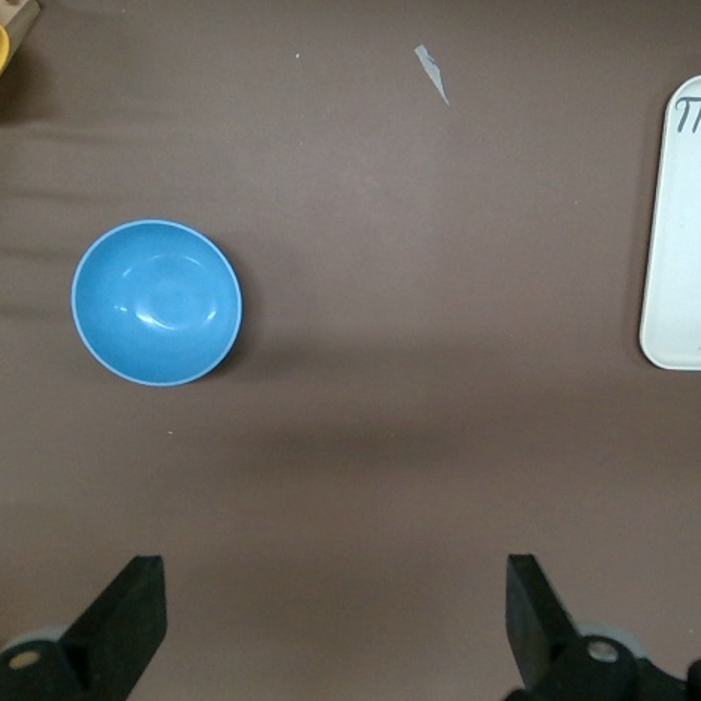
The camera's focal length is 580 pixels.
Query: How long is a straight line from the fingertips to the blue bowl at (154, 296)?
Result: 40.1 centimetres
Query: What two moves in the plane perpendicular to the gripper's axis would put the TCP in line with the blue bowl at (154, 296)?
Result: 18.2 centimetres to the left, 7.7 centimetres up
